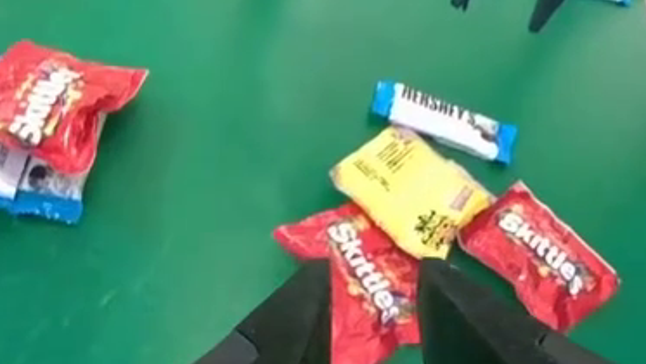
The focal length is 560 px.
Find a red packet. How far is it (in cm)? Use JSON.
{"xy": [523, 243], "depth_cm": 31.8}
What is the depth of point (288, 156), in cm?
32.0
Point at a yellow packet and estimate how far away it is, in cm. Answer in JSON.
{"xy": [419, 195], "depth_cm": 32.0}
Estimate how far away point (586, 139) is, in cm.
39.3
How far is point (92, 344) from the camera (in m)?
0.243
